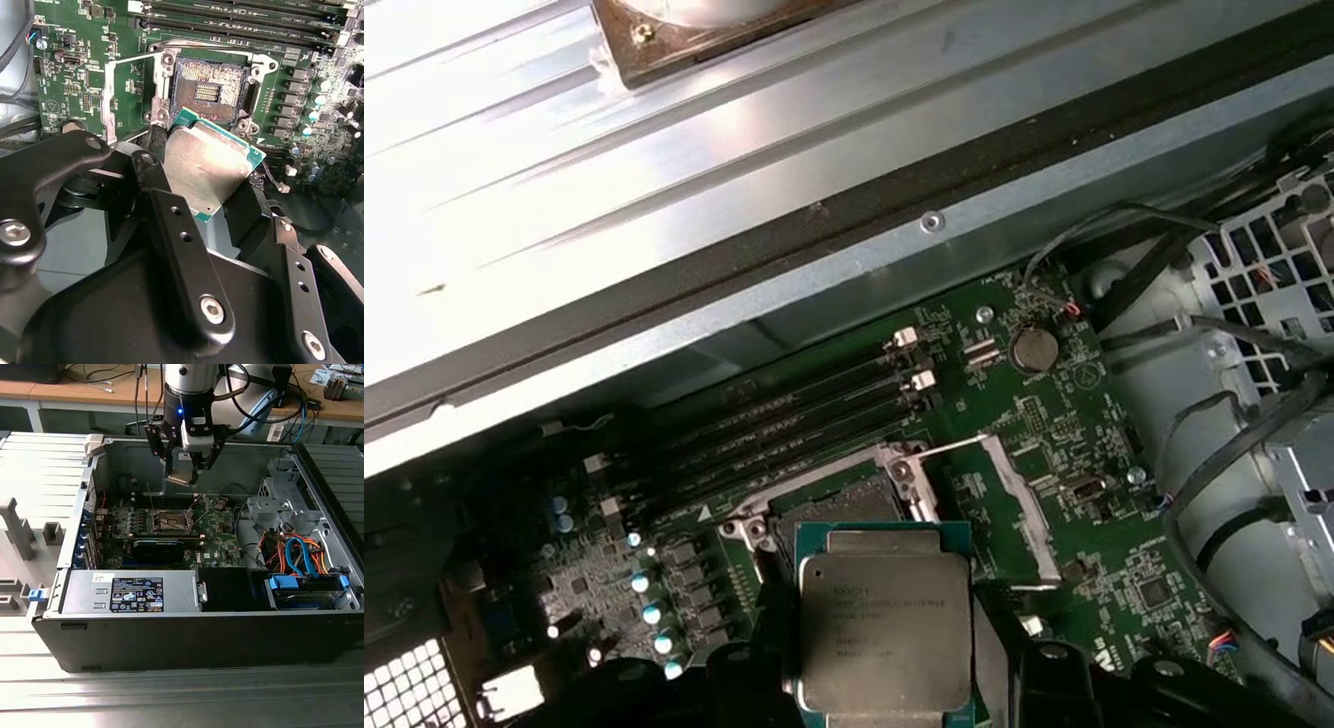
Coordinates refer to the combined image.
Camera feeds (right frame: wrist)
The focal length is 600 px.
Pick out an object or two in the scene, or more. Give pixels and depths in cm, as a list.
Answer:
- cpu cover (1028, 507): 27.0 cm

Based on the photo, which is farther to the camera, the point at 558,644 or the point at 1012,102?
the point at 1012,102

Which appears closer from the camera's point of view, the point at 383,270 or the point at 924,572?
the point at 924,572

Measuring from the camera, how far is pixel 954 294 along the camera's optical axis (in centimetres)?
28.0

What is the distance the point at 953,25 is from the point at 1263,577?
12.28 inches

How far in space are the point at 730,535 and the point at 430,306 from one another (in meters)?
0.194

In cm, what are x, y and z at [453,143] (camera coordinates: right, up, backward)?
(-20.5, 11.9, -30.7)

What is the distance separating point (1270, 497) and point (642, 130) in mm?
358

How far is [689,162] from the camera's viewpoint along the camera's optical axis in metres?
0.305

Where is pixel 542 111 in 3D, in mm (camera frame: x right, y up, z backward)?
(-160, 135, -308)

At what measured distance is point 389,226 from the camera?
0.998 feet

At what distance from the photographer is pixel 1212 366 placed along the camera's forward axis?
0.951 feet

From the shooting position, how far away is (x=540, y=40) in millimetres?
311

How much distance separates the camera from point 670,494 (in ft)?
0.906

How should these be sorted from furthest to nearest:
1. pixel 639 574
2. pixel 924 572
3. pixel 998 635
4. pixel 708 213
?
pixel 708 213 → pixel 639 574 → pixel 924 572 → pixel 998 635

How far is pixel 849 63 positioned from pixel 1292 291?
229mm

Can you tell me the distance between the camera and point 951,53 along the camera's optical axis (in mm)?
306

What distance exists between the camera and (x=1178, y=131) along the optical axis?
0.131 meters
